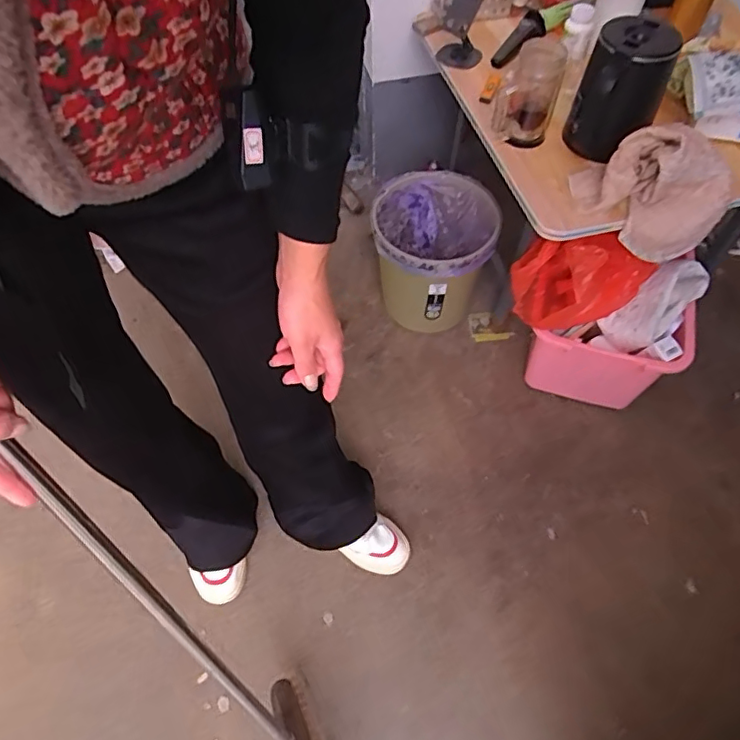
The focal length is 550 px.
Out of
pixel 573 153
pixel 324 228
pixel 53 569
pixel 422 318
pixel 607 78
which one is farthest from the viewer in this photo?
pixel 422 318

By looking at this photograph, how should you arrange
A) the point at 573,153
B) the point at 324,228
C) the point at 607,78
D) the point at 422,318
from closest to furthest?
the point at 324,228 → the point at 607,78 → the point at 573,153 → the point at 422,318

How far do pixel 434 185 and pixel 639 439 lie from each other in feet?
2.296

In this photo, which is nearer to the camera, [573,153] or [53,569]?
[573,153]

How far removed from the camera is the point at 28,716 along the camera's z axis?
910 millimetres

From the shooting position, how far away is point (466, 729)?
34.85 inches

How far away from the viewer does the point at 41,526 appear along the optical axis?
3.440 ft

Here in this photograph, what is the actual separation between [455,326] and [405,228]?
28.4 cm

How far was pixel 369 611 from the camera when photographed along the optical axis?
3.250 ft

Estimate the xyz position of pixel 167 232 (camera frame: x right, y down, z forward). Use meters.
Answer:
(-0.187, -0.127, 0.513)

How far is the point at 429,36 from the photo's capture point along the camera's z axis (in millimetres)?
1122

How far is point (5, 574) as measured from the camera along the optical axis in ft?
3.309

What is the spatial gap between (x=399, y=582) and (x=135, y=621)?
1.585ft

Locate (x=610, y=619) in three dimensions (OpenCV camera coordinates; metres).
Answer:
(0.422, 0.438, 0.973)

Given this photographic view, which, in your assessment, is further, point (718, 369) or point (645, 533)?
point (718, 369)

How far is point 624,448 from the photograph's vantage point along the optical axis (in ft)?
3.830

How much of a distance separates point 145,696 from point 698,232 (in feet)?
3.821

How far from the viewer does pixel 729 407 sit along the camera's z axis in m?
1.206

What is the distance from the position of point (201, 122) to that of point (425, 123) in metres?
1.012

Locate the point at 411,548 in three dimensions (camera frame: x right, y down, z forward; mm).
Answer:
(78, 335, 1040)

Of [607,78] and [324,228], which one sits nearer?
[324,228]

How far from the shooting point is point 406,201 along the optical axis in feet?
3.744

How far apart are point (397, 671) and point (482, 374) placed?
0.621 m
